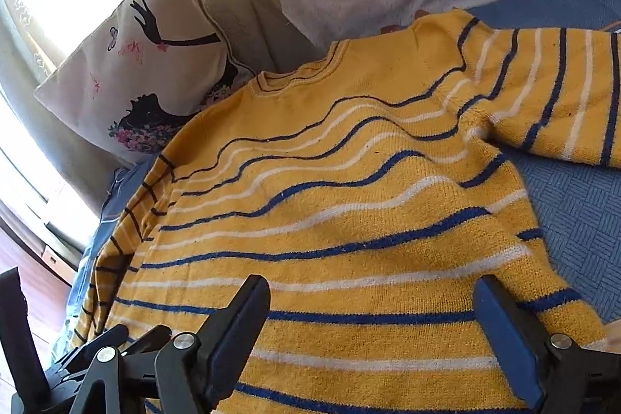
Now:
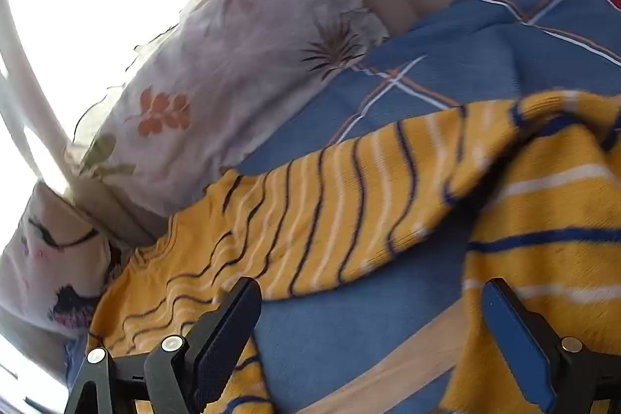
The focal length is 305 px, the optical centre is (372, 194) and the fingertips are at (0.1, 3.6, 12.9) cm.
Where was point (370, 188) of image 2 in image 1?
out of view
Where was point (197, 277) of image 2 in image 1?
[393, 107]
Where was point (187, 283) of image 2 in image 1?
[381, 107]
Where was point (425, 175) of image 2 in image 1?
out of view
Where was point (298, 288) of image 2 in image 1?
[616, 156]
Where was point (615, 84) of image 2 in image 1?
out of view
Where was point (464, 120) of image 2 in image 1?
out of view
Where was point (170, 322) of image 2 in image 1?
[336, 149]
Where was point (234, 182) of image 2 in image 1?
[470, 20]
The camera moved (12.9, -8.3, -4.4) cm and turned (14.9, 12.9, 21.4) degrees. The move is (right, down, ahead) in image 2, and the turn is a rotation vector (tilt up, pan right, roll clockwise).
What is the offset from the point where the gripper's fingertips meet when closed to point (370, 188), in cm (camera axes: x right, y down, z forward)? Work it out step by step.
Match in image 1: out of view, so can't triangulate
Depth by eye ≈ 20.2 cm
Right of the camera = (x - centre x) × depth / focal length = (370 - 372) × 20.2 / 305 = -0.1 cm
Down from the camera = (y - centre y) × depth / focal length = (188 - 194) × 20.2 / 305 = -0.4 cm
From the fingertips = (right, down, depth) - fingertips = (-0.1, -0.4, 20.2) - (0.1, 3.6, 12.9) = (-0.2, -4.0, 7.3) cm
Between the fingers? no
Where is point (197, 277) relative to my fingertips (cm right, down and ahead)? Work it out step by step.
Match in image 1: (393, 107)
Lens distortion: too large to triangulate
Depth by eye ≈ 25.3 cm
Right of the camera ≈ -16.9 cm
Down from the camera ≈ 8.0 cm
From the fingertips = (right, down, depth) - fingertips = (-16.9, 8.0, 25.3) - (0.1, 3.6, 12.9) = (-17.0, 4.4, 12.4) cm
Between the fingers? no
